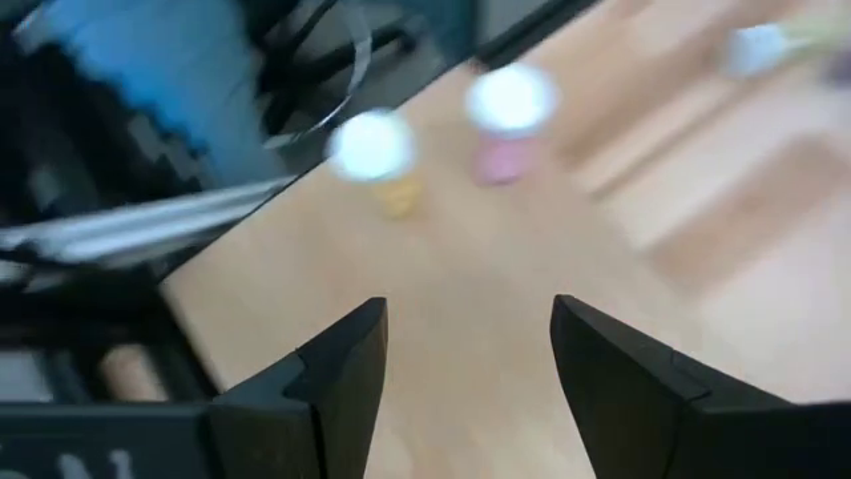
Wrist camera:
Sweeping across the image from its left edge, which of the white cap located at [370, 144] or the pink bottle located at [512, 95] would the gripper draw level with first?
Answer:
the white cap
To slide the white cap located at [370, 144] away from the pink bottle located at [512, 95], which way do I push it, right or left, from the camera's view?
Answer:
left
